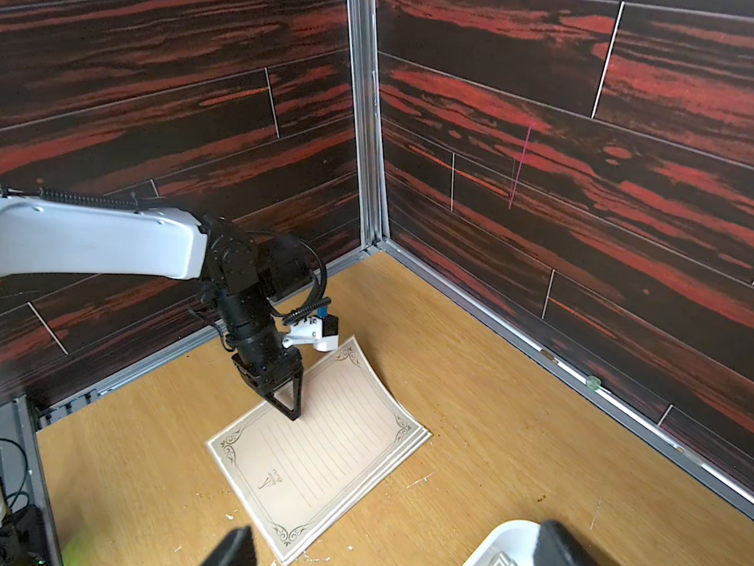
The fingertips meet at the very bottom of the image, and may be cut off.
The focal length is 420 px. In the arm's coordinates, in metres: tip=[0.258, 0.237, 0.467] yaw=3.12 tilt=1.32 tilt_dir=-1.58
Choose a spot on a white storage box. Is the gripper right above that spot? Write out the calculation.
White storage box: pixel (503, 537)
Where the gripper would land: below the image
Error right in the image ≈ 0.126 m
Error up in the image ≈ 0.163 m
Image right, in the arm's axes = (cos(yaw), sin(yaw)) = (cos(3.12), sin(3.12)) = (-1.000, 0.022)
Image up, in the arm's axes = (-sin(yaw), cos(yaw)) = (-0.022, -1.000)
Move = error right * image right + error up * image up = 0.126 * (-1.000, 0.022) + 0.163 * (-0.022, -1.000) = (-0.130, -0.160) m
Goal = tip + move = (0.258, 0.237) + (-0.130, -0.160) = (0.128, 0.077) m
Length of the move = sqrt((-0.130)^2 + (-0.160)^2) = 0.206 m
Lined up (within 0.02 m)? 0.206 >= 0.02, so no
